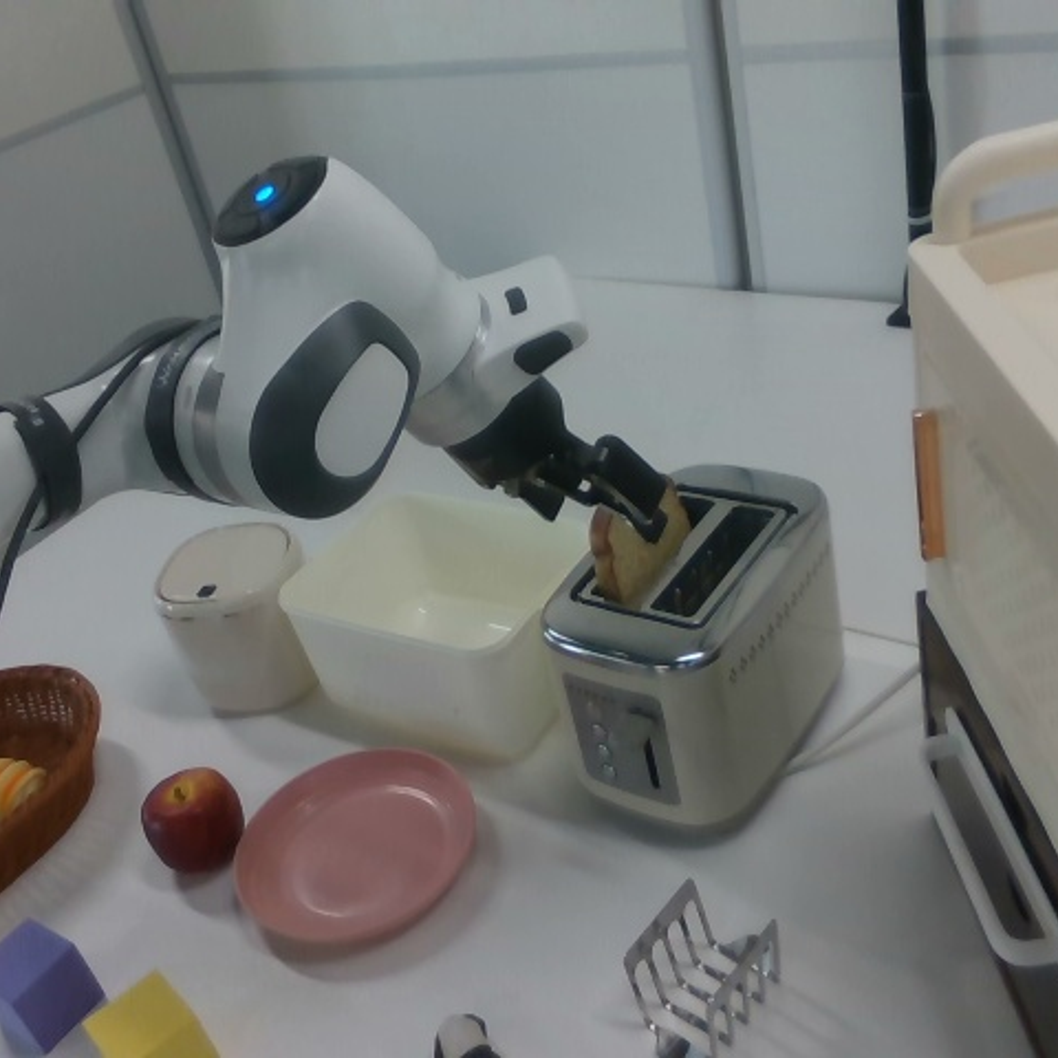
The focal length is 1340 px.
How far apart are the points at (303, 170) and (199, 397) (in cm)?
12.5
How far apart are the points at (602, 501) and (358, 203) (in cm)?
26.1
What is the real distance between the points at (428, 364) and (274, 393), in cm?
10.6
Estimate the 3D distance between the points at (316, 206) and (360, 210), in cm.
2.6
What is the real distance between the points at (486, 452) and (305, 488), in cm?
15.5
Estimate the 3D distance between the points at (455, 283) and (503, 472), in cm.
12.7
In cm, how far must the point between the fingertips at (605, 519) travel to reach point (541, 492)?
4.9
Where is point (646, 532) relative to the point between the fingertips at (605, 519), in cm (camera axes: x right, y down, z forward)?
2.3, 0.9, -4.6
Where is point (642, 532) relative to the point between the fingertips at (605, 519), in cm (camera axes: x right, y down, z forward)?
2.0, 0.9, -4.8
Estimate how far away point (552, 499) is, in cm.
93.8
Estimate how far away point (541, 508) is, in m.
0.931
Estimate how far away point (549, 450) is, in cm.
80.7
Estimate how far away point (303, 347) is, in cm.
66.0
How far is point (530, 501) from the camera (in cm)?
92.2
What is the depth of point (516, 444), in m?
0.791
